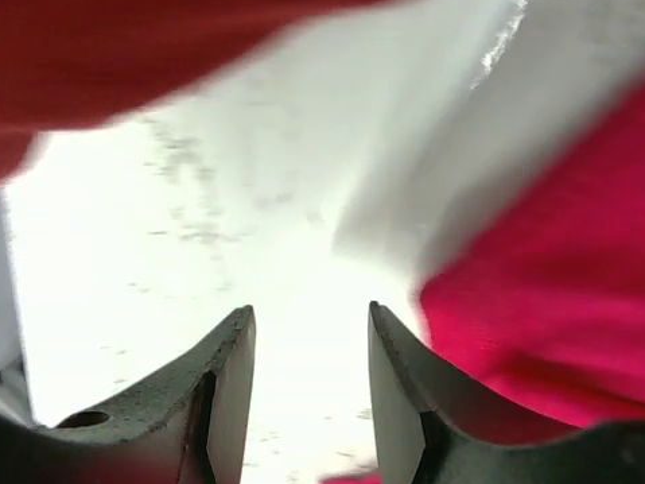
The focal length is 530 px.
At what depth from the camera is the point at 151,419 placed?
0.237ft

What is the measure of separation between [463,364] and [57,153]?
0.635 feet

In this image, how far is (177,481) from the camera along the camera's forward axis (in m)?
0.07

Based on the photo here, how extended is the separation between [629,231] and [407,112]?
0.06 m

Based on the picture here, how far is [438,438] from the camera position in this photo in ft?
0.21

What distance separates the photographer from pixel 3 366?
458 millimetres

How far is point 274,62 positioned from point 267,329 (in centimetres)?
10.6

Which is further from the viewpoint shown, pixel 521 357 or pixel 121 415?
pixel 521 357

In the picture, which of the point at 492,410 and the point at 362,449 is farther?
the point at 362,449

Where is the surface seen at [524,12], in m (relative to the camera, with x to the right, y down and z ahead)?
(0.044, -0.050, 0.116)

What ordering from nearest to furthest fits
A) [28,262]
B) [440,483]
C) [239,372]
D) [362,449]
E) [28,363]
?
[440,483] < [239,372] < [362,449] < [28,262] < [28,363]

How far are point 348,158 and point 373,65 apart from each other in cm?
2.8

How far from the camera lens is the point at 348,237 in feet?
0.56

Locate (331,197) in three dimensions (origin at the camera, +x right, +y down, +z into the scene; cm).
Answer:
(0.3, -1.4, 16.7)

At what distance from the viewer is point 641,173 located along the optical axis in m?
0.12

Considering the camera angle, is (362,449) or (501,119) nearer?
(501,119)

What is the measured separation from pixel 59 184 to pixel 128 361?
0.11 m

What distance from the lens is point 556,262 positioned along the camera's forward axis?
0.14 m

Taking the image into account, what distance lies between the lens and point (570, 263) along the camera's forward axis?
0.438 ft

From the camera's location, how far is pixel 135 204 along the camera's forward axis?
0.727 ft

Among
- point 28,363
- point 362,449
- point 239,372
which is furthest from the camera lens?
point 28,363

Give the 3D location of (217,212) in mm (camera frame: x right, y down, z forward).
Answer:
(-39, -11, 197)

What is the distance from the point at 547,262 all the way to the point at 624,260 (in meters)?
0.02
